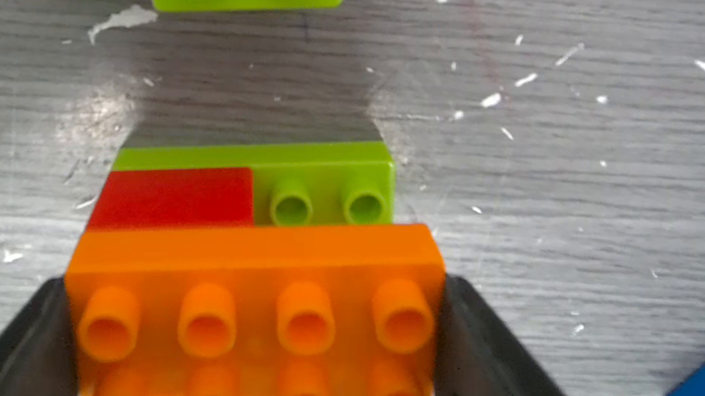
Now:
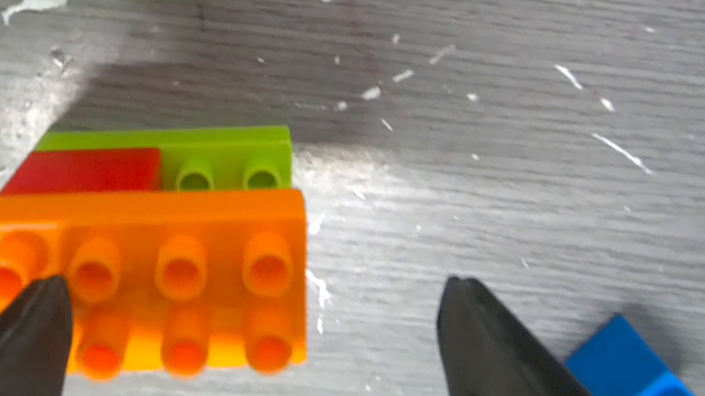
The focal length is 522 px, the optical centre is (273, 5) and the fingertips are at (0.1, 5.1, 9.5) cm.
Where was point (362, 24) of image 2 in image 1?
[482, 25]
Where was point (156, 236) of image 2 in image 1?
[274, 282]
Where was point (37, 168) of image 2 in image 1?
[121, 195]
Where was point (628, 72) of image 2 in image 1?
out of view
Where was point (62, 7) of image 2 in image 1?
[153, 22]
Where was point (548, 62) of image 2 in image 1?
[687, 57]
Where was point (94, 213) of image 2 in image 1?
[200, 254]
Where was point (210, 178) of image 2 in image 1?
[308, 202]
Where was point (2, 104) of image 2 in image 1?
[89, 129]
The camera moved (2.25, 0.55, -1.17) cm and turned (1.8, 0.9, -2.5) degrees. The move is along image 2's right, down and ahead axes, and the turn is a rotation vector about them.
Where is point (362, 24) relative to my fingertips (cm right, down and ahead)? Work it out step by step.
Same point in image 1: (482, 25)
Lens distortion: small
With the camera's turn undone = (482, 25) rotated by (-1.8, -0.9, 2.5) degrees = (472, 50)
Shift in x = 472 − 362 = 110 px
Pixels from centre = 472 − 273 = 199 px
Depth = (focal length × move right − pixels from centre × move ahead) ÷ shift = (522 × 2.25 − 199 × (-1.17)) ÷ 110 = (1174.5 − (-232.83)) ÷ 110 = 1407.33 ÷ 110 = 12.8 cm
Right of the camera = (x − centre x) × depth ÷ focal length = (362 − 273) × 12.8 ÷ 522 = 2.2 cm
Down from the camera = (y − centre y) × depth ÷ focal length = (24 − 5) × 12.8 ÷ 522 = 0.5 cm
From the fingertips = (right, down, depth) − fingertips = (2.2, 0.5, 12.8) − (0.1, 5.1, 9.5) = (2.1, -4.6, 3.3) cm
Would closing now pinch that exact spot? no
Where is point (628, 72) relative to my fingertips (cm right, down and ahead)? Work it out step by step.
Same point in image 1: out of view, so can't triangulate
Estimated depth ≈ 13.2 cm
Right of the camera = (x − centre x) × depth ÷ focal length = (628 − 273) × 13.2 ÷ 522 = 9.0 cm
Down from the camera = (y − centre y) × depth ÷ focal length = (72 − 5) × 13.2 ÷ 522 = 1.7 cm
From the fingertips = (right, down, depth) − fingertips = (9.0, 1.7, 13.2) − (0.1, 5.1, 9.5) = (8.9, -3.4, 3.7) cm
Would closing now pinch that exact spot? no
